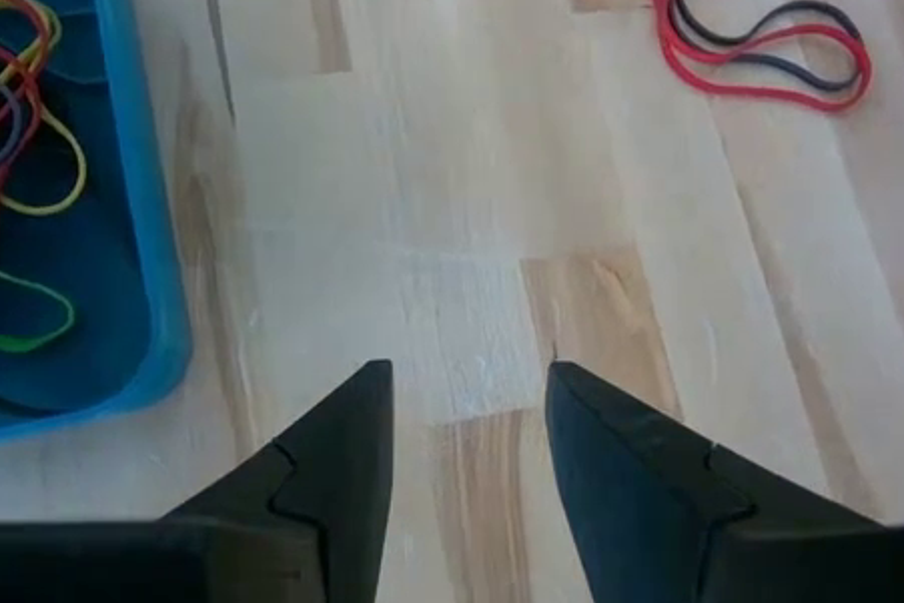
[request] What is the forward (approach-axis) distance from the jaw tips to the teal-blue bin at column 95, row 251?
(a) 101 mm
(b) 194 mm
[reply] a
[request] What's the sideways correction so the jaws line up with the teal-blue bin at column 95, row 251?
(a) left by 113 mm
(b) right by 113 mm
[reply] a
